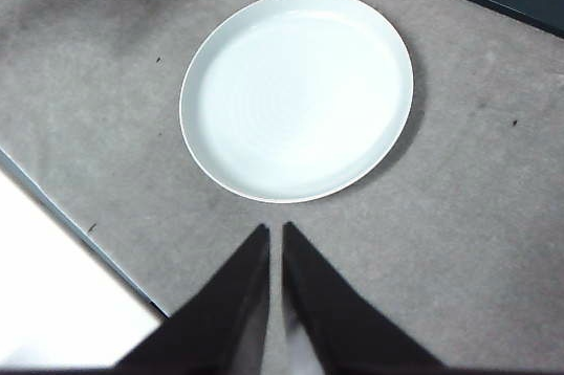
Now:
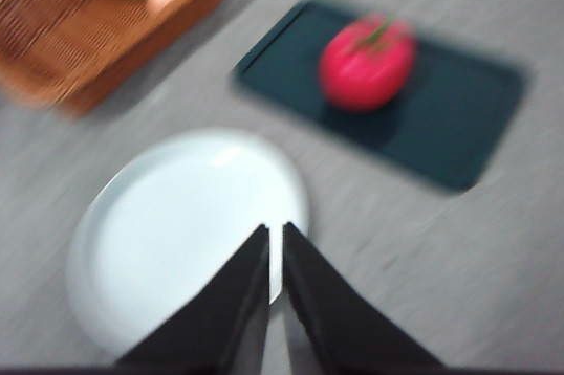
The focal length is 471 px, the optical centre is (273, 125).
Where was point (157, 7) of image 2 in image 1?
out of view
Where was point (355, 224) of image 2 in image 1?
[472, 82]
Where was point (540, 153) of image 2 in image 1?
out of view
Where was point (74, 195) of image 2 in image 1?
[171, 57]
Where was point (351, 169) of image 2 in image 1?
[468, 21]
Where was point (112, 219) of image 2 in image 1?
[210, 80]
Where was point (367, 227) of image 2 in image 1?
[486, 85]
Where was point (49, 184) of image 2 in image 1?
[145, 47]
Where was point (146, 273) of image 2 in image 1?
[248, 132]
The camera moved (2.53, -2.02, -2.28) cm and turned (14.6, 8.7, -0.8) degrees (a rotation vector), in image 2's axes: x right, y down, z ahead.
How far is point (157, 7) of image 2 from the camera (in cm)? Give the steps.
In image 1: out of view, so can't triangulate
Depth by eye ≈ 52.7 cm
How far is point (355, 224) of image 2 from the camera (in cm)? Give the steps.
In image 1: (472, 82)
Lens distortion: small
Corrected for the turn = (472, 82) rotated by (-14.6, -8.7, 0.8) degrees = (393, 204)
Shift in x = 393 - 355 = 38 px
Pixels from centre = 393 - 273 = 120 px
Depth = (focal length · move right - pixels from centre · move ahead) / shift = (471 · 2.53 - 120 · (-2.28)) / 38 = (1191.63 - (-273.6)) / 38 = 1465.23 / 38 = 38.6 cm
